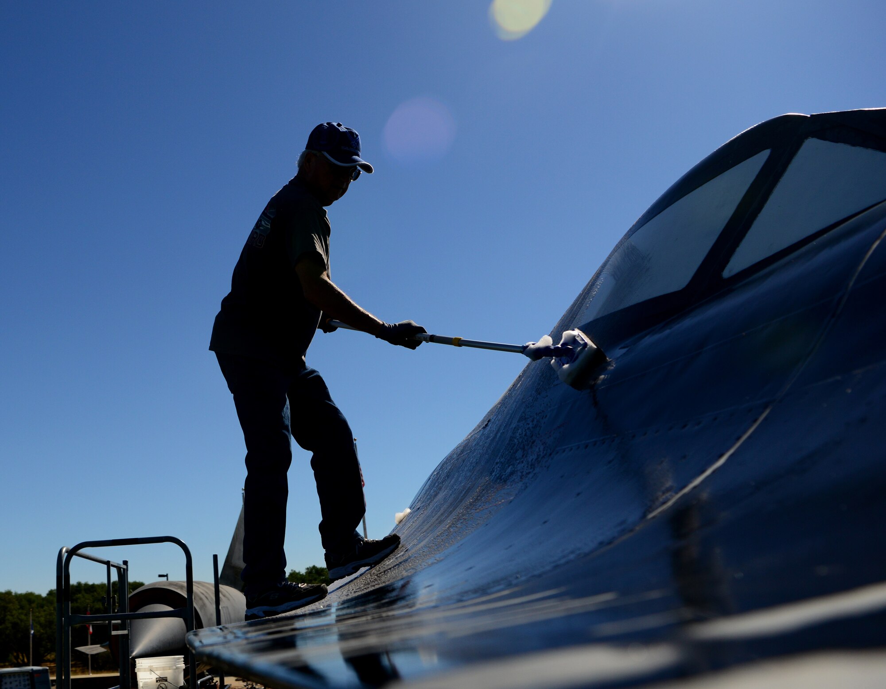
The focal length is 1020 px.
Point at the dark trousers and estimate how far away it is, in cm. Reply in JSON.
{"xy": [273, 458], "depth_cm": 352.2}
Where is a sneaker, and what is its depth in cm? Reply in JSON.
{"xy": [282, 598], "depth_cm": 338.9}
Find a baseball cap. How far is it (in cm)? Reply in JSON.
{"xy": [337, 144], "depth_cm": 377.1}
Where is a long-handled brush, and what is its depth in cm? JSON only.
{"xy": [561, 354], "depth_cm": 328.8}
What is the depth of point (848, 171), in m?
2.723
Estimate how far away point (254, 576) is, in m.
3.439
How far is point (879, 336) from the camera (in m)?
2.087
